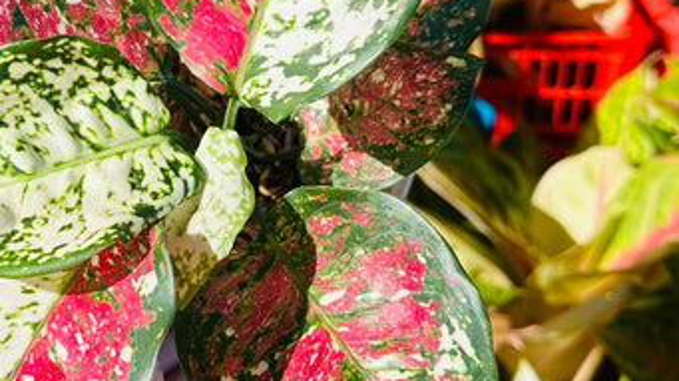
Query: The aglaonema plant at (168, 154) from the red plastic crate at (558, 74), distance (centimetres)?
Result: 76.9 centimetres
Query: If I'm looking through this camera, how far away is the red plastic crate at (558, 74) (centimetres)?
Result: 115.1 centimetres
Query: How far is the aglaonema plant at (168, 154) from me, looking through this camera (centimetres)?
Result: 43.5 centimetres
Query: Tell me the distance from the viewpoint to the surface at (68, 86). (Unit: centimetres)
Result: 42.8 centimetres
